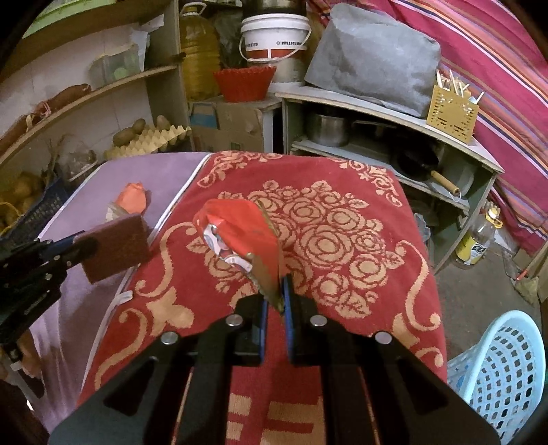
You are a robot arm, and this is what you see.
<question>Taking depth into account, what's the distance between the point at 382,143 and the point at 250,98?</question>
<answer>549 mm.</answer>
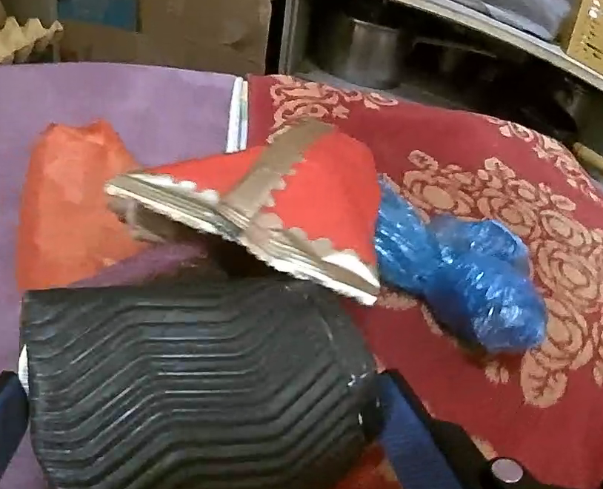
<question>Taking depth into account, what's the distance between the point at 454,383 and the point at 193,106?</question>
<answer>231 mm.</answer>
